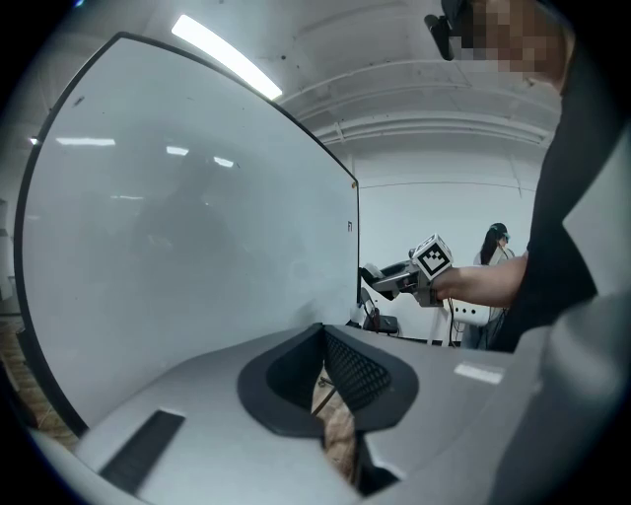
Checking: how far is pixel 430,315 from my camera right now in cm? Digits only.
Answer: 153
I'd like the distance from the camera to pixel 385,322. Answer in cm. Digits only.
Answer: 158
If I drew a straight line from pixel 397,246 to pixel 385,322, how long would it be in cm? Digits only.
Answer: 96
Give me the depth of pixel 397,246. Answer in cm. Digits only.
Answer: 179
